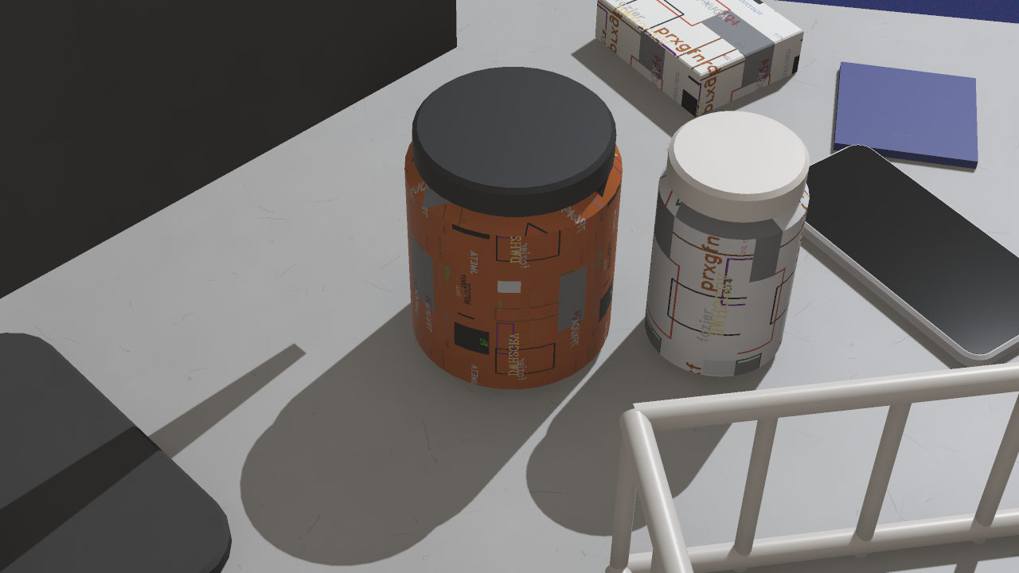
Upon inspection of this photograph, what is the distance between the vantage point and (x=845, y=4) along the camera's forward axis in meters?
2.403

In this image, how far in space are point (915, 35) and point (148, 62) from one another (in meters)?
0.479

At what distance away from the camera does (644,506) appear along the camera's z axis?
0.503 m

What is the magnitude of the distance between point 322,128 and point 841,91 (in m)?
0.273

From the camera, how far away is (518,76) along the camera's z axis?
0.639 metres

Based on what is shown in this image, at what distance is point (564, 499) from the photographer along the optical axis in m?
0.626

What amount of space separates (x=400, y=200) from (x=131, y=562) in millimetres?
240

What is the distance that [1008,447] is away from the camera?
572mm

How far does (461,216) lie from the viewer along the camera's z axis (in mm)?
603

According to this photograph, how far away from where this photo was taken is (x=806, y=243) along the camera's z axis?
737 mm

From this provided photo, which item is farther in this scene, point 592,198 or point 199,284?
point 199,284

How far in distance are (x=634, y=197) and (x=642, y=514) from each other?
0.637ft

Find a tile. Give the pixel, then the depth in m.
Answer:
[907, 114], 0.803 m

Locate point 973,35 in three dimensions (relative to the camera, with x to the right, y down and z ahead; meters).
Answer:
(0.258, -0.140, 0.862)

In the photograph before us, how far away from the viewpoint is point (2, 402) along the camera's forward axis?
64.7 cm

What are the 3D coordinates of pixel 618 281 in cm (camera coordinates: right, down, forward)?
(5.1, -0.2, 71.7)

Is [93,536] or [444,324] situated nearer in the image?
[93,536]

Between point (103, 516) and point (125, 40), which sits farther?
point (103, 516)
